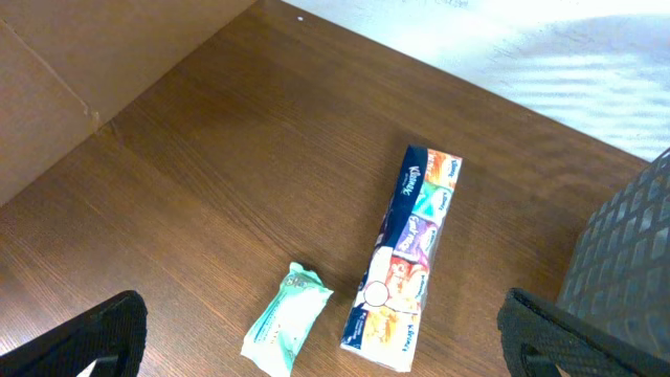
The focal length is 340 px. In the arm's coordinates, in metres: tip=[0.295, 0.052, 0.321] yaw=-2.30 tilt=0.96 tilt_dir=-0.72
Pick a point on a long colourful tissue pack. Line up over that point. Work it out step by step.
Long colourful tissue pack: at (389, 304)
Where the gripper would land: (337, 358)
Gap right in the picture ≈ 0.056 m
Gap up in the picture ≈ 0.050 m
Picture right, in the arm's axes = (cos(yaw), sin(yaw)) = (cos(-2.30), sin(-2.30)) = (-0.666, -0.746)
Picture up, in the arm's axes = (-sin(yaw), cos(yaw)) = (0.746, -0.666)
Move = gap right × picture right + gap up × picture up = 0.056 × (-0.666, -0.746) + 0.050 × (0.746, -0.666) = (0.000, -0.075) m
New position = tip + move = (0.295, 0.052) + (0.000, -0.075) = (0.295, -0.023) m
Distance to move = √(0.000² + (-0.075)²) = 0.075 m
Already lined up (within 0.02 m)? 0.075 ≥ 0.02, so no
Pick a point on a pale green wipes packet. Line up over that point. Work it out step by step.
Pale green wipes packet: at (277, 333)
Where the gripper would land: (337, 358)
Gap right in the picture ≈ -0.065 m
Gap up in the picture ≈ 0.023 m
Picture right, in the arm's axes = (cos(yaw), sin(yaw)) = (cos(-2.30), sin(-2.30)) = (-0.666, -0.746)
Picture up, in the arm's axes = (-sin(yaw), cos(yaw)) = (0.746, -0.666)
Move = gap right × picture right + gap up × picture up = -0.065 × (-0.666, -0.746) + 0.023 × (0.746, -0.666) = (0.060, 0.033) m
New position = tip + move = (0.295, 0.052) + (0.060, 0.033) = (0.355, 0.085) m
Distance to move = √(0.060² + 0.033²) = 0.068 m
Already lined up (within 0.02 m)? 0.068 ≥ 0.02, so no
